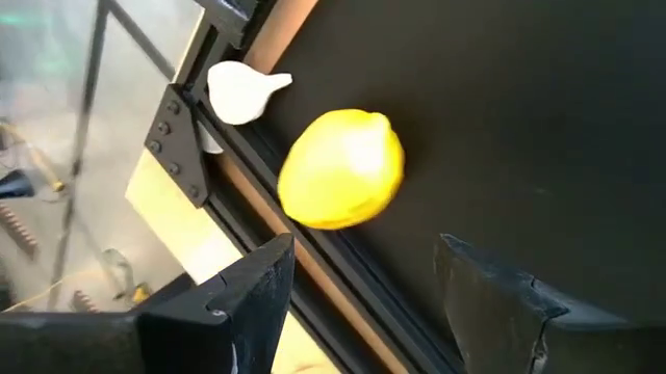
> 23 mm of clearance, enough for the yellow lemon? Yes or no?
no
